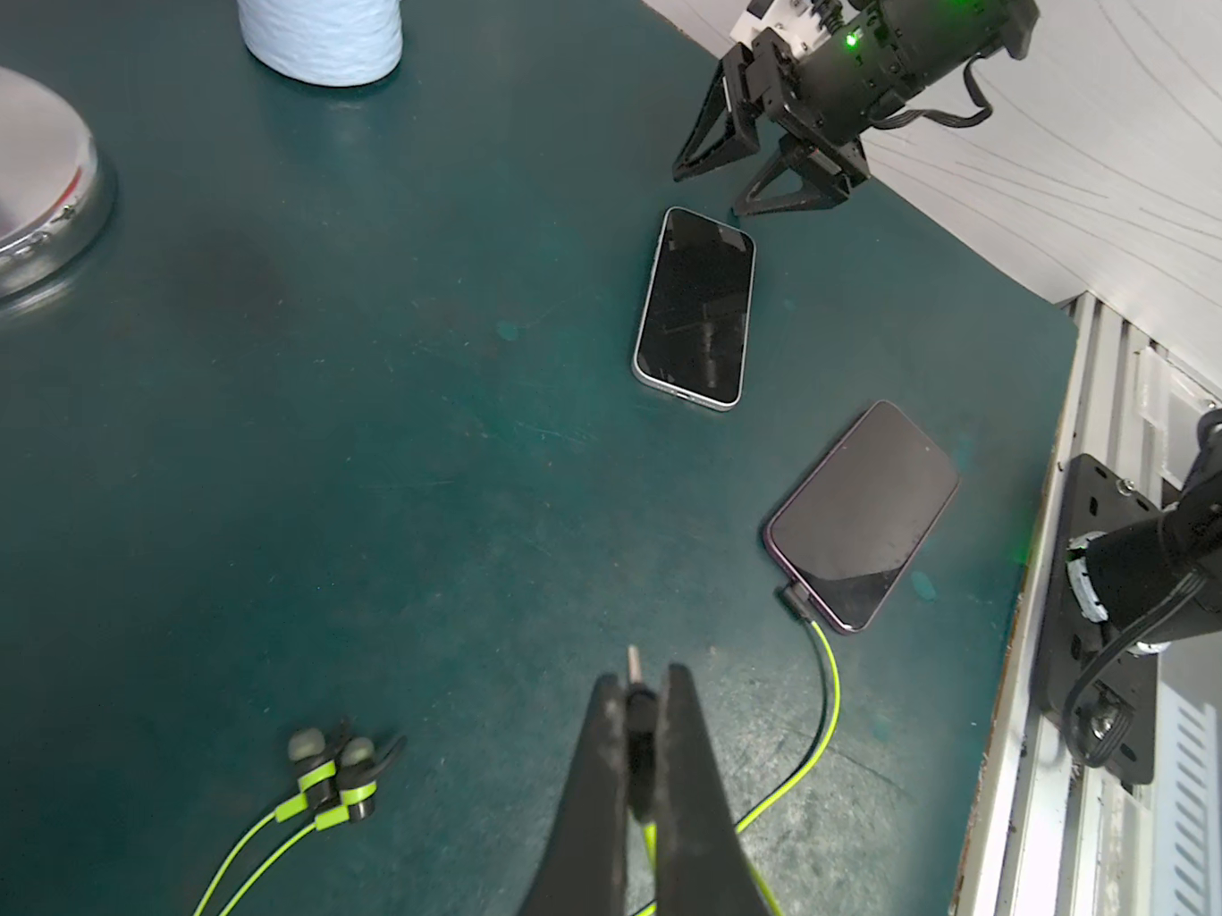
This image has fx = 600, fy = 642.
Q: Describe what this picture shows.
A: A gripper holds the end of a cable over a dark green table with two phones and a pair of green and black earphones, while another black robot gripper reaches in from the top right.
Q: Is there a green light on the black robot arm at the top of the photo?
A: Yes, there is.
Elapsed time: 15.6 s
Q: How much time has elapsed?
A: 15.6 s
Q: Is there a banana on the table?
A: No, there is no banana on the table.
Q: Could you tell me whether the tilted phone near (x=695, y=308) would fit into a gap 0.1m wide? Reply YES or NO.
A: YES
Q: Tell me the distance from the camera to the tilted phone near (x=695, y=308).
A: 0.408m
